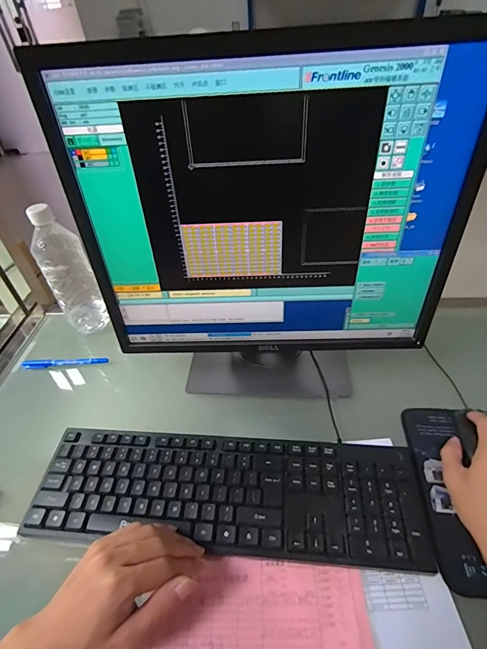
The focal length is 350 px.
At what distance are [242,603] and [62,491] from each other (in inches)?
9.08

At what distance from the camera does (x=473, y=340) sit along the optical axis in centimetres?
58.7

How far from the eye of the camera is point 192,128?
1.037 feet

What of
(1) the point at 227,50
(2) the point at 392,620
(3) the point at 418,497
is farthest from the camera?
(3) the point at 418,497

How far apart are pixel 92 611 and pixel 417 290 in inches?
17.19

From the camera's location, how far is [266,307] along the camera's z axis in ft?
1.419

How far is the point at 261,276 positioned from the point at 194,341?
0.134 meters

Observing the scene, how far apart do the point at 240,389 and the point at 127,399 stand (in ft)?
1.143

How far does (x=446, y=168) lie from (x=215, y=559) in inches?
17.62

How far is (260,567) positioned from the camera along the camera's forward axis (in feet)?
1.165

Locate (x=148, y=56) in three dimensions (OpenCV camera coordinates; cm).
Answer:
(-7.7, -21.8, 28.3)

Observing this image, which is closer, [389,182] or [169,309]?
[389,182]

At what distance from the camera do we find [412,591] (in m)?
0.334

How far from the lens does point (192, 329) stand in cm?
45.7

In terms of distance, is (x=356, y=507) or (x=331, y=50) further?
(x=356, y=507)

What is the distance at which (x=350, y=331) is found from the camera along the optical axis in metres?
0.449

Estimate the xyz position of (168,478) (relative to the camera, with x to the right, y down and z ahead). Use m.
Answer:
(-0.088, 0.179, 0.405)

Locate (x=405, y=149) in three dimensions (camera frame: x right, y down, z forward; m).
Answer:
(0.148, -0.160, 0.318)

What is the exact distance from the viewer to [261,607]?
332 millimetres

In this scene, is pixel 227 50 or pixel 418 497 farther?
pixel 418 497

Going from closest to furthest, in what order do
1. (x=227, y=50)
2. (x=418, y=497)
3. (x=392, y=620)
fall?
(x=227, y=50) < (x=392, y=620) < (x=418, y=497)

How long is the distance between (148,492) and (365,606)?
24.5 cm

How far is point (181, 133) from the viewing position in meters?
0.316
